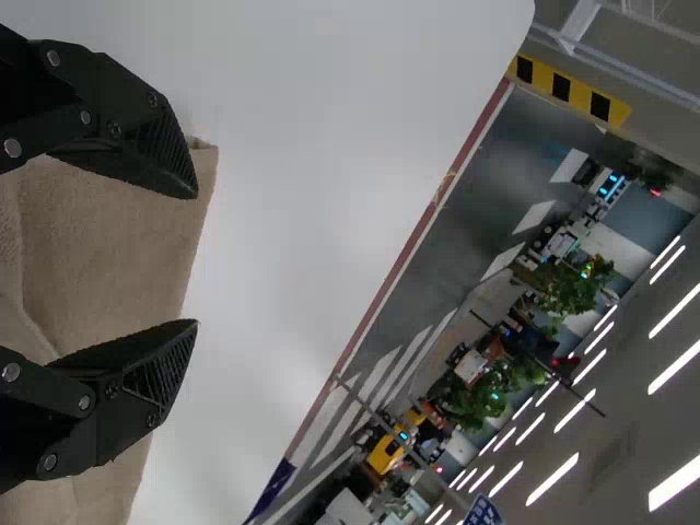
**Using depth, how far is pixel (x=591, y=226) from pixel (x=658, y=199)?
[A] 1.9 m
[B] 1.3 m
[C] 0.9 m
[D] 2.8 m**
[A] 1.9 m

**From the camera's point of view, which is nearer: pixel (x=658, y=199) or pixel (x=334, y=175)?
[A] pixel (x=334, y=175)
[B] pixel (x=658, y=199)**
[A] pixel (x=334, y=175)

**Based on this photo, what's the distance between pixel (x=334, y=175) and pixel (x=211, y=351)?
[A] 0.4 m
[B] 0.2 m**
[B] 0.2 m

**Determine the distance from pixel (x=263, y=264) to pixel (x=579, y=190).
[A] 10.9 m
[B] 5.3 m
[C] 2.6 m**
[A] 10.9 m

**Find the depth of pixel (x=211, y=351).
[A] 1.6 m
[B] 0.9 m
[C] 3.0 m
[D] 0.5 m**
[D] 0.5 m

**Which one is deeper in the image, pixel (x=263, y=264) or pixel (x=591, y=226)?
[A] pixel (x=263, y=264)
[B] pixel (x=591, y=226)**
[B] pixel (x=591, y=226)

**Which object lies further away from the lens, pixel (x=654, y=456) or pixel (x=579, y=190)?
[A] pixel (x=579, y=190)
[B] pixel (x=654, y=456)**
[A] pixel (x=579, y=190)

